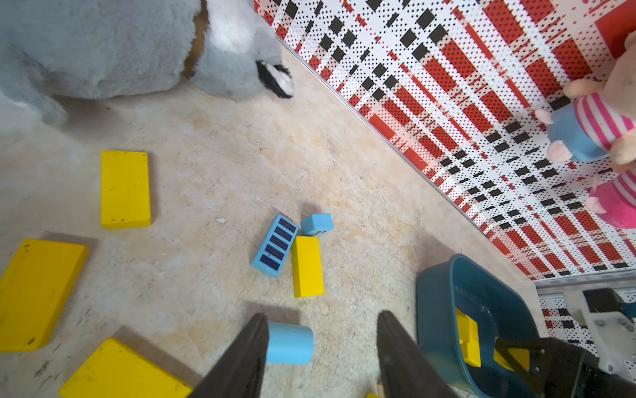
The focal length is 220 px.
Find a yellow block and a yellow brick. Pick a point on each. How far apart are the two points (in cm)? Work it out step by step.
Yellow block: at (124, 166), depth: about 18.9 cm
Yellow brick: at (305, 247), depth: about 25.4 cm
Offset in the image plane: about 16.8 cm
Depth offset = 25.4 - 18.9 = 6.5 cm
Straight-line distance = sqrt(offset in the image plane^2 + depth offset^2) = sqrt(16.8^2 + 6.5^2) = 18.0 cm
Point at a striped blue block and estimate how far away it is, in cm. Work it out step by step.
Pixel: (275, 249)
Edge pixels: (263, 272), (290, 221)
Size in pixels = sqrt((290 - 263)^2 + (272 - 221)^2) = 58 px
True size: about 5.9 cm
Distance from the camera = focal length * true size / size in pixels = 220 * 5.9 / 58 = 22.4 cm
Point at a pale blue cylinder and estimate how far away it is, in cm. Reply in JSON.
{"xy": [290, 349], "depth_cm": 19.3}
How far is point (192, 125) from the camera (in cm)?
25.0
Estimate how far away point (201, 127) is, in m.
0.254
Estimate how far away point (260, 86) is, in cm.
25.8
